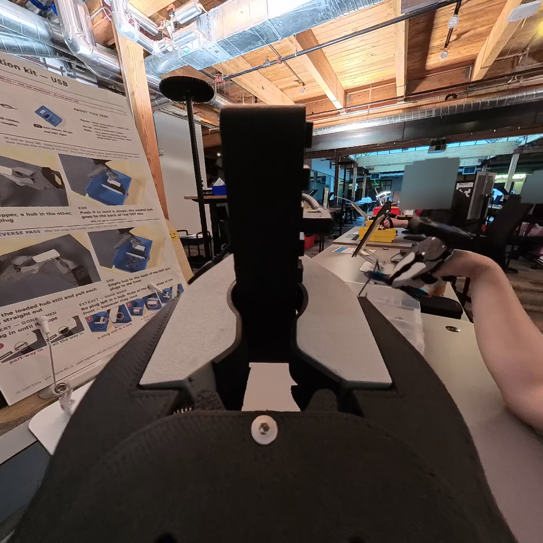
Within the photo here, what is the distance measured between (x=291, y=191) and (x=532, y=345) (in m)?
0.537

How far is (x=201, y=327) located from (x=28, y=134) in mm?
439

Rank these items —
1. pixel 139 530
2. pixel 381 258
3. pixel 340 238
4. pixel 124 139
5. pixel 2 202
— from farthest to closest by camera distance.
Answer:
pixel 340 238, pixel 381 258, pixel 124 139, pixel 2 202, pixel 139 530

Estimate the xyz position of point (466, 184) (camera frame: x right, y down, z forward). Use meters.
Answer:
(1.774, -0.789, 2.073)

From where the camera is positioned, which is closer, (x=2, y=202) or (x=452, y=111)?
(x=2, y=202)

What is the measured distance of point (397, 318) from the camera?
26.85 inches

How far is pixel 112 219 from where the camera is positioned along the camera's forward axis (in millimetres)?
386

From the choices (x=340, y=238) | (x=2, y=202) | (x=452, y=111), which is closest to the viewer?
(x=2, y=202)

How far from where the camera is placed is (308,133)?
70mm

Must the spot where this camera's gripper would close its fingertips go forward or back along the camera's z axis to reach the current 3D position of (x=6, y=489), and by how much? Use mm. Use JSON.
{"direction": "forward", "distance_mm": 157}

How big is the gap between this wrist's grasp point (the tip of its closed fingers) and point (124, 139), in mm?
447

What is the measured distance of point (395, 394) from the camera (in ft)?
0.198

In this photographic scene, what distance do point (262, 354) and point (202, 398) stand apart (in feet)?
0.155

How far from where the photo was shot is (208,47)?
2384mm

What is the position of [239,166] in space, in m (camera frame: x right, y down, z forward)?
(-0.009, -0.031, 0.067)

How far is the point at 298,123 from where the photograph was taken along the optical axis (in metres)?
0.061

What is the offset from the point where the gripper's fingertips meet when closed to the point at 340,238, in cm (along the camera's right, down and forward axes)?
(66.8, -30.6, 205.5)

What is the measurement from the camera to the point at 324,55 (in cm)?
391.0

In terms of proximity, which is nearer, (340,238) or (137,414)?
(137,414)

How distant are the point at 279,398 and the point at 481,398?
37.9 cm

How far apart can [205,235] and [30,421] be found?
1840 mm

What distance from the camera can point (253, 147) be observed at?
0.064 m

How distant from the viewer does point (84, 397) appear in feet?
0.197

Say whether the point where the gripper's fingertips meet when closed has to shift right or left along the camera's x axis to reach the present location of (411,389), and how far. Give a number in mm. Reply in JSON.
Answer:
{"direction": "right", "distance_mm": 38}

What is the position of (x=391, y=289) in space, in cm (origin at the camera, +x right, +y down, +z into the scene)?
(36.6, 5.5, 69.3)

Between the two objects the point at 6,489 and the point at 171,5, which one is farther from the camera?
the point at 171,5

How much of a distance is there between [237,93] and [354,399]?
19.495 ft
